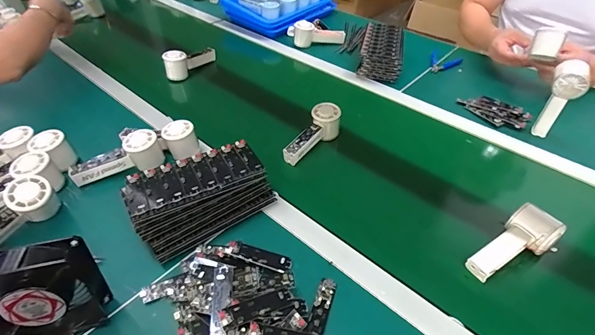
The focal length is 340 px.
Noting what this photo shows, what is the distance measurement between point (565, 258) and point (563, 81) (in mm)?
462

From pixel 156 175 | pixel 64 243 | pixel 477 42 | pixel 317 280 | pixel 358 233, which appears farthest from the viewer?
pixel 477 42

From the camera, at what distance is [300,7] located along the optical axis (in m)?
1.16

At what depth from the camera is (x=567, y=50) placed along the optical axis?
78.6 cm

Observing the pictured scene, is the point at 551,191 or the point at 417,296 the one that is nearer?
the point at 417,296

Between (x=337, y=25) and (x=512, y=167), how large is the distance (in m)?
0.70

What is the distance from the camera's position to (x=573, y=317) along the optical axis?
0.79 metres

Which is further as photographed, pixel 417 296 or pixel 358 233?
pixel 358 233

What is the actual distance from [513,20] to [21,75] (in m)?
1.36

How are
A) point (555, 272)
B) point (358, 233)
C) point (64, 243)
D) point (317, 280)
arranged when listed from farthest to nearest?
point (555, 272) → point (358, 233) → point (317, 280) → point (64, 243)

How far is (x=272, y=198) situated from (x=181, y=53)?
525 mm

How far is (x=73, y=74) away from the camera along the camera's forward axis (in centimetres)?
83.1

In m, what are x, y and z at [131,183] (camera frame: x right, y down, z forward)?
(-0.255, 0.024, 0.526)

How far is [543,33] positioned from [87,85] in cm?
109.2

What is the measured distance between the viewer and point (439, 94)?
92.6cm

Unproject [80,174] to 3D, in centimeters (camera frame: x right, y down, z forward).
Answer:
(-37.3, 1.2, 58.8)

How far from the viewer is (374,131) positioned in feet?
4.20

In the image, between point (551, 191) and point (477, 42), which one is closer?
point (551, 191)

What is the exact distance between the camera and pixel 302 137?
2.163ft

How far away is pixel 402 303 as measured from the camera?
1.514 feet

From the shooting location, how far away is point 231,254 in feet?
1.56

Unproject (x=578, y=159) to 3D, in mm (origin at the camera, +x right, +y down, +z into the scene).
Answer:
(560, -15, 681)

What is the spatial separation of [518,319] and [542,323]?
0.05m
